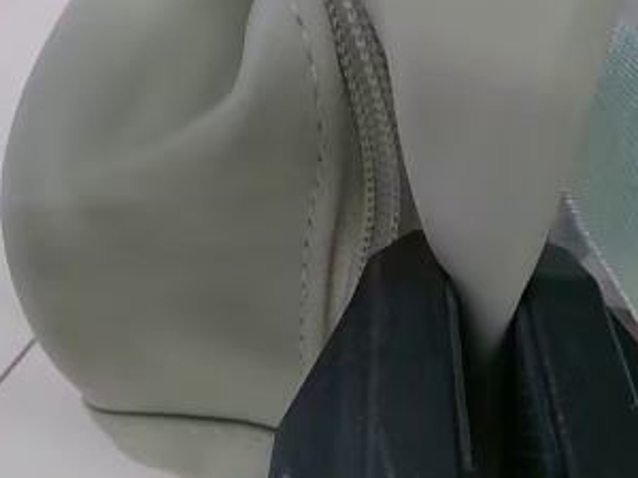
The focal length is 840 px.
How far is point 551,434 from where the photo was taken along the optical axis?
6.3 cm

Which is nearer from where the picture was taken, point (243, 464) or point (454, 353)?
point (454, 353)

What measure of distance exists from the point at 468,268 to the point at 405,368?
0.015 meters

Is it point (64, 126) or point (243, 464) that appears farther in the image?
point (243, 464)

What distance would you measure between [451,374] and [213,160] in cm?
4.4

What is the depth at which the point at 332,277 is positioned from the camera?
0.104 m

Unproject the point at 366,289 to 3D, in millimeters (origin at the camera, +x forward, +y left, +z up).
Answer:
(77, -5, -5)

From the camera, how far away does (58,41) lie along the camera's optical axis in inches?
4.17

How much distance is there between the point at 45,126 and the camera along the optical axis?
4.06 inches

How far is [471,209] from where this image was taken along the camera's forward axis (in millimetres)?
76

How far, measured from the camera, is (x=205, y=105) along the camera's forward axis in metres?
0.100

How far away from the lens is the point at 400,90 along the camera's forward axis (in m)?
0.083

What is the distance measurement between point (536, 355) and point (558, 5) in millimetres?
32

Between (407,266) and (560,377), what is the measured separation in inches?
0.78

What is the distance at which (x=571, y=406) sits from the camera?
6.3 cm

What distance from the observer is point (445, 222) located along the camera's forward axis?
79 mm

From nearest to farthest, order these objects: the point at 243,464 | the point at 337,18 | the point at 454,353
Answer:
the point at 454,353 → the point at 337,18 → the point at 243,464

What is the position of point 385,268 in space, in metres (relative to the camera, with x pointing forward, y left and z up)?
(0.080, -0.006, -0.003)

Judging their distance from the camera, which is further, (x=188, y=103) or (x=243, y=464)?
(x=243, y=464)

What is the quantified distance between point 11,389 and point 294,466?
0.655ft

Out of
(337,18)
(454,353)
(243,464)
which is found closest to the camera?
(454,353)

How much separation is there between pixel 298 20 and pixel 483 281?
1.39 inches

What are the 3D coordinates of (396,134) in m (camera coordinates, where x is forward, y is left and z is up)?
(0.090, -0.008, 0.011)
